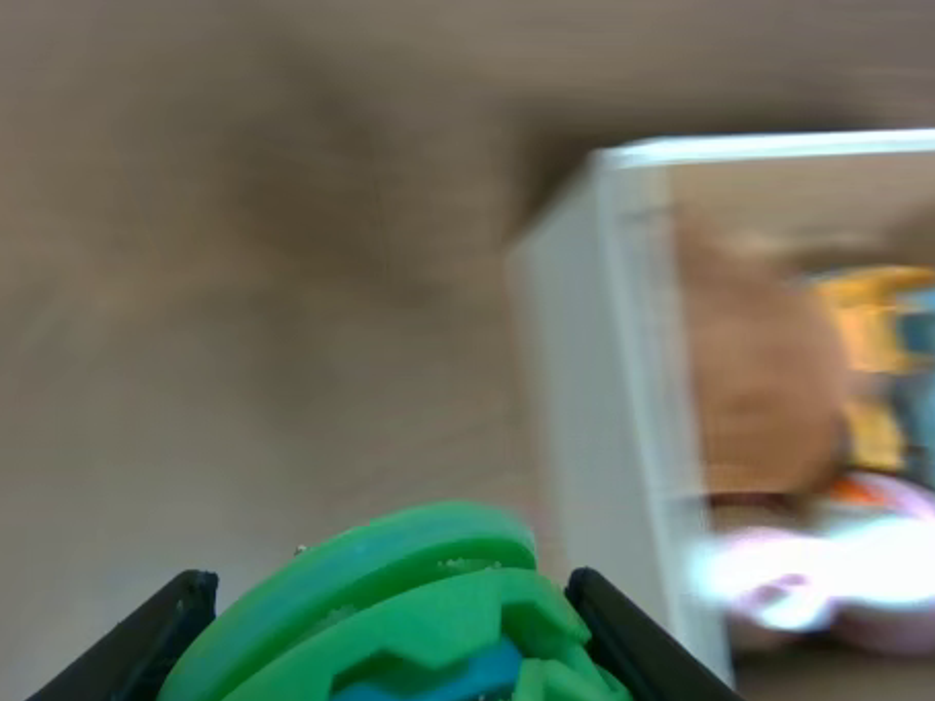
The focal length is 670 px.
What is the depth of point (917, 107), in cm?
35.0
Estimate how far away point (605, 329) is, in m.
0.221
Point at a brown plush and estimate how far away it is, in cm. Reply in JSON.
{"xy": [769, 369], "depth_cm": 21.5}
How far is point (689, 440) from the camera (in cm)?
22.8
